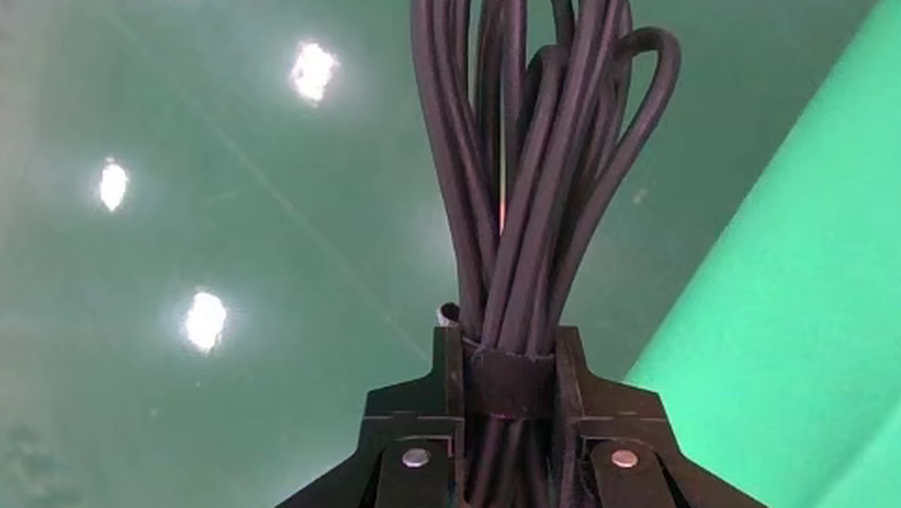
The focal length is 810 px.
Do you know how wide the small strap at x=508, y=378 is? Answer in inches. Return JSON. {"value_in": 0.6}
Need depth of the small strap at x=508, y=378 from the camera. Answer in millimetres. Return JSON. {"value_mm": 151}
